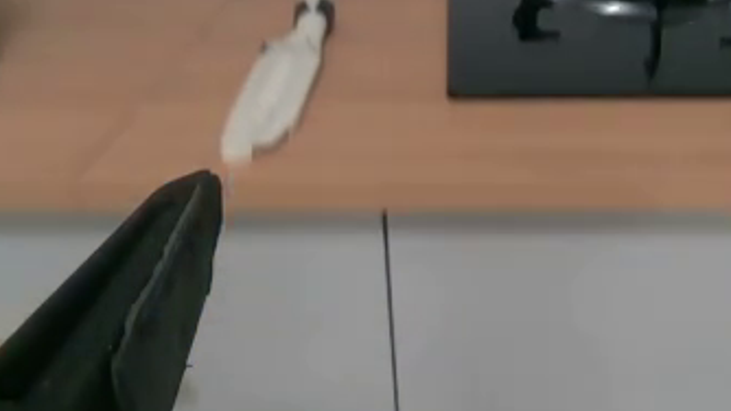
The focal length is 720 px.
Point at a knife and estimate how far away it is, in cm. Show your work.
Location: (276, 81)
Edges: (252, 64), (309, 93)
Apparent size = sqrt((309 - 252)^2 + (93 - 64)^2) = 64 px
Actual size: about 4.1 cm
Depth = focal length * actual size / apparent size = 720 * 4.1 / 64 = 46.1 cm
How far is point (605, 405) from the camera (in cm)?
53.7
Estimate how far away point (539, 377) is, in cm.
51.7
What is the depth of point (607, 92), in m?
0.437
